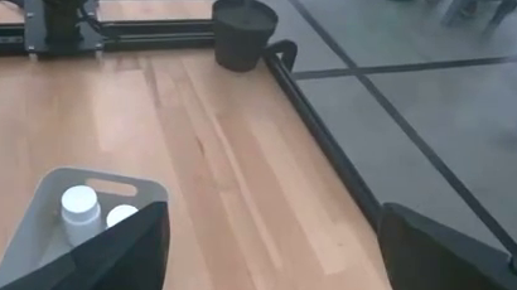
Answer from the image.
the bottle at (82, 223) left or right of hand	left
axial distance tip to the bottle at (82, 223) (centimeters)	29.2
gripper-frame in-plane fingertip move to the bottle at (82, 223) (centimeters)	left: 17.8 and down: 16.4
